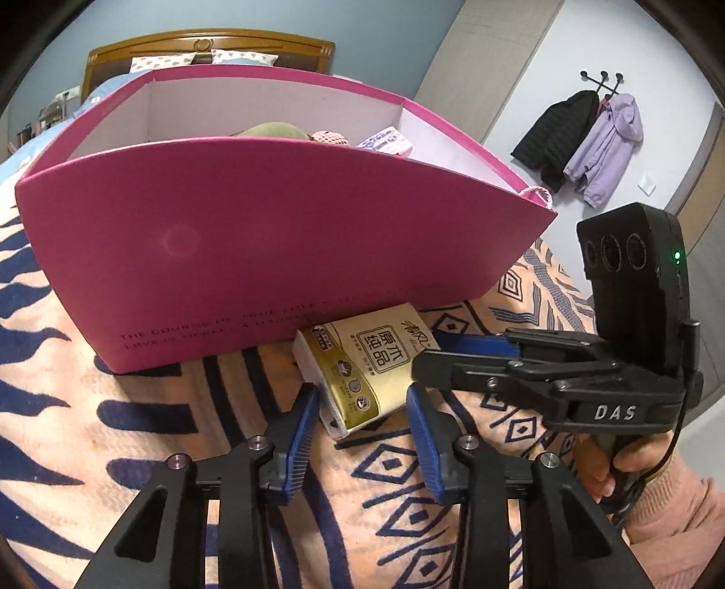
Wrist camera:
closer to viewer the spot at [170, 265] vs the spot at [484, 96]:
spot at [170, 265]
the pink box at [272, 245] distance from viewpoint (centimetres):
9
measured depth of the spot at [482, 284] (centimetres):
21
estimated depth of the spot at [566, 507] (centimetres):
5
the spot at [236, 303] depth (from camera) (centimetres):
10
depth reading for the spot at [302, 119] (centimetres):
24
